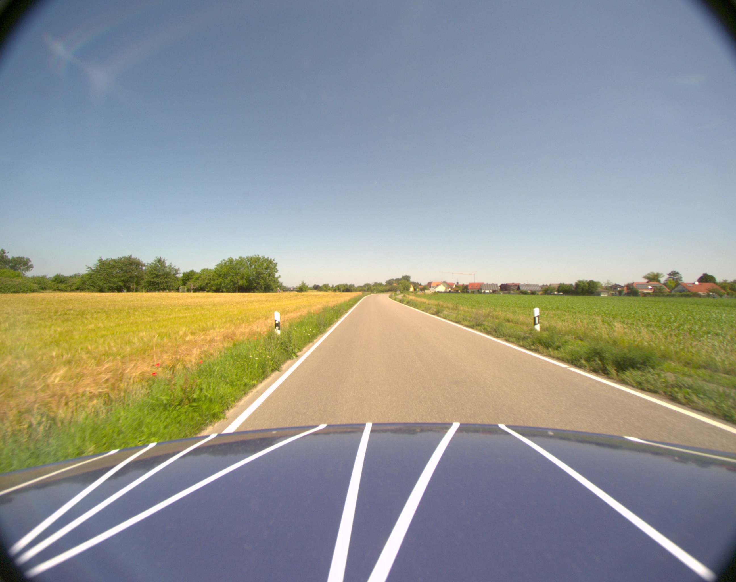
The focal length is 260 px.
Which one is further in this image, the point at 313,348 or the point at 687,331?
the point at 687,331

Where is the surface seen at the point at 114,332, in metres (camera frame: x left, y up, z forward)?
(10.21, -1.55, 10.37)

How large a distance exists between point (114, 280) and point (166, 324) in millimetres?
64581

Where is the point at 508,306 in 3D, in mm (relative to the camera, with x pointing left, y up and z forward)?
(-21122, -1845, 39153)

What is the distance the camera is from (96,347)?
304 inches

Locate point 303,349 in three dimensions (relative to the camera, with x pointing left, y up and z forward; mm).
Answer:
(1878, -1556, 7305)

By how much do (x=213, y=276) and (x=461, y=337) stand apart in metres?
82.2

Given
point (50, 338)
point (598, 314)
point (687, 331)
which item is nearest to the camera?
point (50, 338)

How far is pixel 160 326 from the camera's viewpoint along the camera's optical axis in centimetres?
1228

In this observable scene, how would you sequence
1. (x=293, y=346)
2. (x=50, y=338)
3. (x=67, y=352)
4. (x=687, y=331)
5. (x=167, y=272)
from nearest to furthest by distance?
(x=293, y=346)
(x=67, y=352)
(x=50, y=338)
(x=687, y=331)
(x=167, y=272)

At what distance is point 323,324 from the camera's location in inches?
408

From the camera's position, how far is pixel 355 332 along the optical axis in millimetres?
10315

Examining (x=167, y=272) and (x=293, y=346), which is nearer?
(x=293, y=346)

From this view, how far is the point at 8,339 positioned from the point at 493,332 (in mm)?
16212

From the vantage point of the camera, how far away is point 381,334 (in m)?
9.91

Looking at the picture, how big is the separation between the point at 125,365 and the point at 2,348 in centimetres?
579

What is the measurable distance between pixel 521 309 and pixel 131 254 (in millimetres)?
82143

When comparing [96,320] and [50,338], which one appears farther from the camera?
[96,320]

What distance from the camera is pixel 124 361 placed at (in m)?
5.50

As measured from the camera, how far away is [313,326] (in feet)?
32.8

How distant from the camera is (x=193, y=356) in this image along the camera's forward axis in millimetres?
5686

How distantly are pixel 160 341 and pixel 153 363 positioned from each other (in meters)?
3.91

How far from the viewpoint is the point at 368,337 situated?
9.38m
